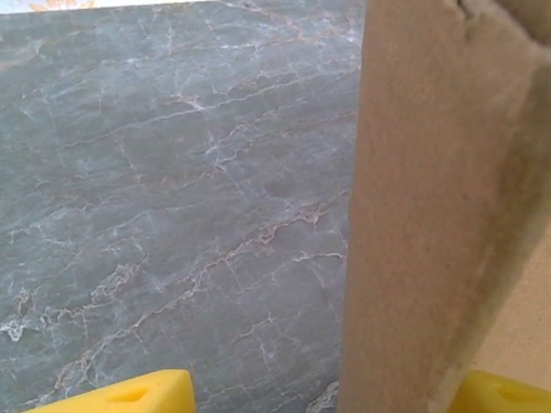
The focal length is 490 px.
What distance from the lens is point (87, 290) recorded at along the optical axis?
0.664ft

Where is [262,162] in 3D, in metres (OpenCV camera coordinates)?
(-0.006, -0.022, 0.243)

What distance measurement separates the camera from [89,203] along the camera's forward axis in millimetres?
229

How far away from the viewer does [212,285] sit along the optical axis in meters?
0.203

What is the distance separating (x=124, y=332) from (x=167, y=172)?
0.080 meters

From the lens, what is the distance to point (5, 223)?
0.223 metres

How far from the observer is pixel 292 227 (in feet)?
0.721

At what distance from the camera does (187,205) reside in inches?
8.95

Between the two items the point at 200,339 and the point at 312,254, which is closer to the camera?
the point at 200,339

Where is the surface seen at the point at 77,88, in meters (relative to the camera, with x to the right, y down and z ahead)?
(-0.107, -0.064, 0.276)

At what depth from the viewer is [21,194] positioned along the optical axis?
9.14 inches

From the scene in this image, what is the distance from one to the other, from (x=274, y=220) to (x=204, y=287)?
0.142ft

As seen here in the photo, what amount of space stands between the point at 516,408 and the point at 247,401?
12.1cm

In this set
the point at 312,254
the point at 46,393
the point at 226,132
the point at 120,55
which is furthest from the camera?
the point at 120,55

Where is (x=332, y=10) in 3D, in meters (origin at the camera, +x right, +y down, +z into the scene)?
(0.038, -0.129, 0.323)

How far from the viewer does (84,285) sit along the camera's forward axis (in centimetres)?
20.4

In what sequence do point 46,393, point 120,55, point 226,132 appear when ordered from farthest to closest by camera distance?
point 120,55 → point 226,132 → point 46,393

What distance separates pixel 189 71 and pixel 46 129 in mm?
81

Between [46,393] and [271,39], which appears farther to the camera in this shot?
[271,39]

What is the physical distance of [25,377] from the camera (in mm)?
182

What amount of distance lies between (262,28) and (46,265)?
19.1 centimetres

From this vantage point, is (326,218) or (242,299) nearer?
(242,299)

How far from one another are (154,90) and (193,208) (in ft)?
0.280
